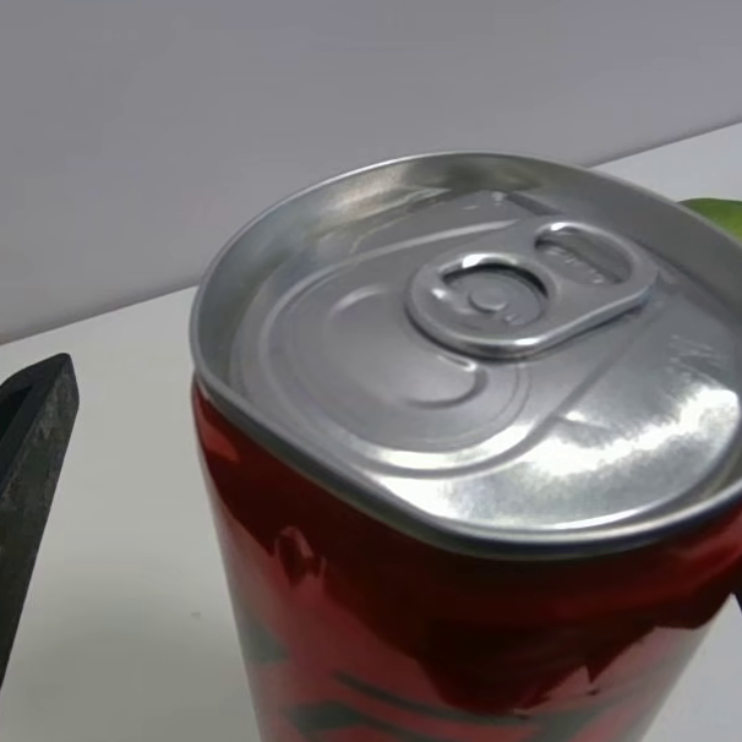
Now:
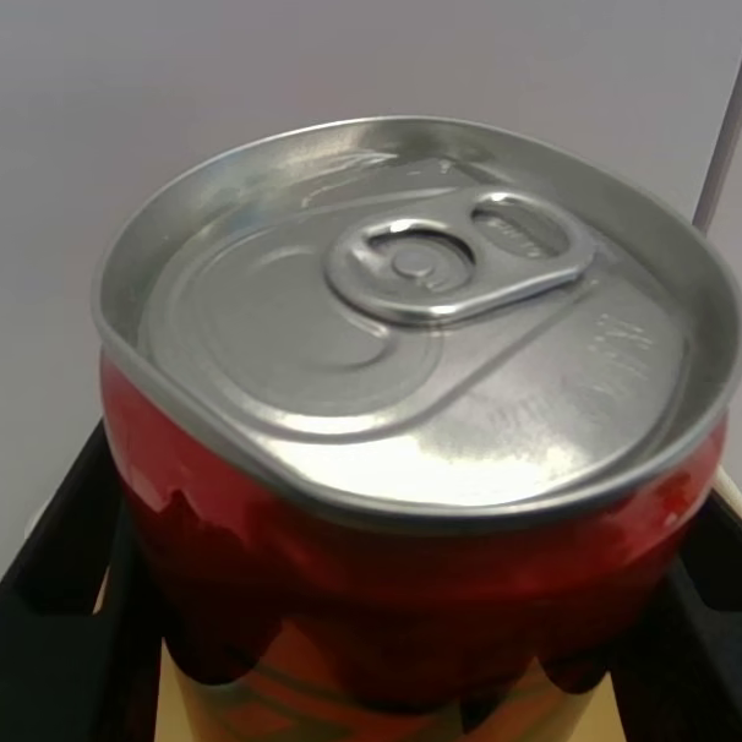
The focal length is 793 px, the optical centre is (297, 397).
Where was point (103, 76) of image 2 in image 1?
out of view
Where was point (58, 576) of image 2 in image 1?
on the gripper
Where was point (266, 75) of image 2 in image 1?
out of view
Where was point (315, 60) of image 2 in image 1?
out of view
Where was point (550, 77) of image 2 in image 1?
out of view
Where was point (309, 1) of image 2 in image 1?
out of view
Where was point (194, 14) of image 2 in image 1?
out of view
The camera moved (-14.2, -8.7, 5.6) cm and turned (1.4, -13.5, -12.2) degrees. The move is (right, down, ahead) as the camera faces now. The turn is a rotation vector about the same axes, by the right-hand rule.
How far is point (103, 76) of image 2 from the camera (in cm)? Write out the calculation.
In image 1: out of view, so can't triangulate
Estimated depth ≈ 14.7 cm
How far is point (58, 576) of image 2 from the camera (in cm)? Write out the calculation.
In image 1: it moves with the camera, so can't triangulate
Estimated depth ≈ 9.1 cm
